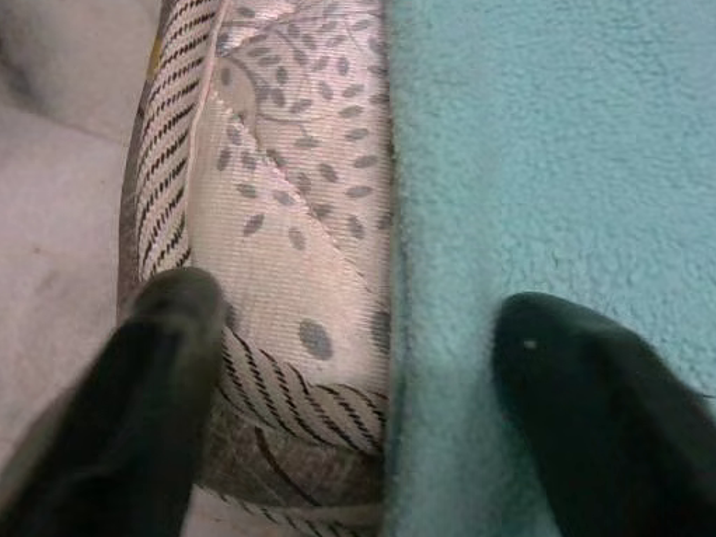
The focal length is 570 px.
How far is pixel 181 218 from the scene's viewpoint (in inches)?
4.16

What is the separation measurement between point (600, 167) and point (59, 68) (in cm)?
62.0

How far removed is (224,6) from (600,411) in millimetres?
105

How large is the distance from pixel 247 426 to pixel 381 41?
78 mm

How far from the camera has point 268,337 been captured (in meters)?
0.091

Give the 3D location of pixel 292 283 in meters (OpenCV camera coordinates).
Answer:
(-0.011, 0.003, 0.096)

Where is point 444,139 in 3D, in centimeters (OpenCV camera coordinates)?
(1.6, -2.4, 10.4)

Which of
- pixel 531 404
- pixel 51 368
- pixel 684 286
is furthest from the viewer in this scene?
pixel 51 368

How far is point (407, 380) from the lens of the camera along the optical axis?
0.296 ft

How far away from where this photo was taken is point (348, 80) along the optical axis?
110 mm

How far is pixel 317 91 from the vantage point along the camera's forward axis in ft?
0.363

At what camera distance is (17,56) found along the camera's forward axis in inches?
22.65

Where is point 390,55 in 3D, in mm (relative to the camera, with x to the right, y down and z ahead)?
(6, -41, 109)

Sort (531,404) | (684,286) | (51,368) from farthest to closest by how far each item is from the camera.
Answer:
1. (51,368)
2. (684,286)
3. (531,404)

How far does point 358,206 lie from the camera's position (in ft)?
0.332

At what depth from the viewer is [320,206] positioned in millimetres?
102

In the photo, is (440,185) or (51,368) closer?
(440,185)

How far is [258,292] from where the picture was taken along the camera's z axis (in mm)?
95

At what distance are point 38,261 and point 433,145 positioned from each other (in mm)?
535

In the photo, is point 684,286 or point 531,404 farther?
point 684,286

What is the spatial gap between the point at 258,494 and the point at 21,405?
19.51 inches

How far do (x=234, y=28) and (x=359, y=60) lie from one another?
28mm
